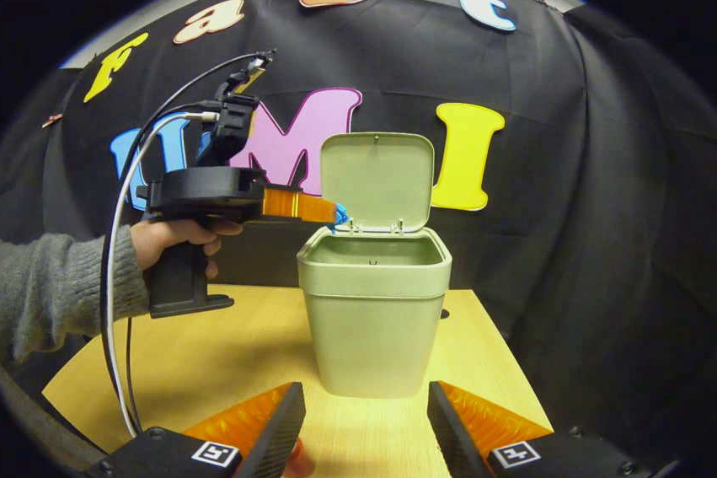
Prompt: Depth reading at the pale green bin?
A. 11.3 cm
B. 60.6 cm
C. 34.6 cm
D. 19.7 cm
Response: C.

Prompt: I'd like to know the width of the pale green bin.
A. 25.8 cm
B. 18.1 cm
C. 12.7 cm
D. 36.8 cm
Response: B.

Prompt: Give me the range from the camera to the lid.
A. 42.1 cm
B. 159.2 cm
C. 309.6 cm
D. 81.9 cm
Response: A.

